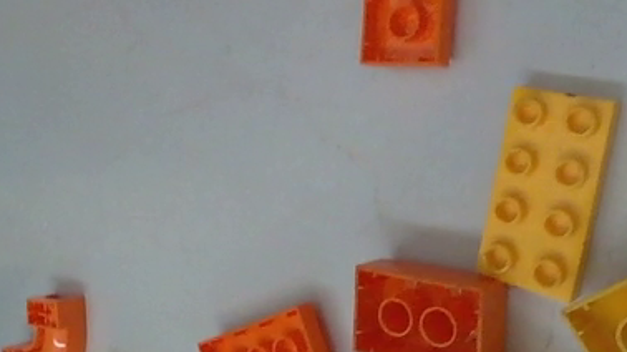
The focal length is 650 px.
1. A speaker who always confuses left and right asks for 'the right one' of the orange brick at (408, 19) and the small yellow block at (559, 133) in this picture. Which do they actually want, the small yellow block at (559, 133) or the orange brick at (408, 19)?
the orange brick
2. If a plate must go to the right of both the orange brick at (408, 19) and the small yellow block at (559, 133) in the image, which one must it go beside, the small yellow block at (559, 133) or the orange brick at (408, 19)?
the small yellow block
